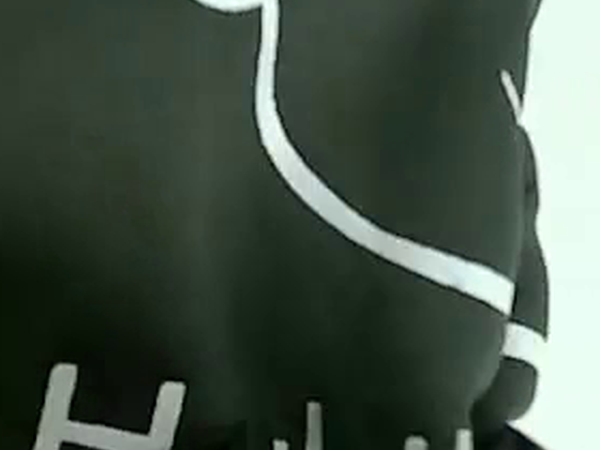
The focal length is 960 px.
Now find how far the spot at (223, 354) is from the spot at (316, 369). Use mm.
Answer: 13 millimetres
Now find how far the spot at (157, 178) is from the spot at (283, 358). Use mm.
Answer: 29 millimetres
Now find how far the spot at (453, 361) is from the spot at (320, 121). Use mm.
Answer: 37 millimetres
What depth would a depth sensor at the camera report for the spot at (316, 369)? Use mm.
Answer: 127 millimetres
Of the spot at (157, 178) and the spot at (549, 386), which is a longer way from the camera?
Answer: the spot at (549, 386)
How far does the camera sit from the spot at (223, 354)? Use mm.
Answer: 129 millimetres
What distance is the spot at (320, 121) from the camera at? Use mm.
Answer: 131 millimetres
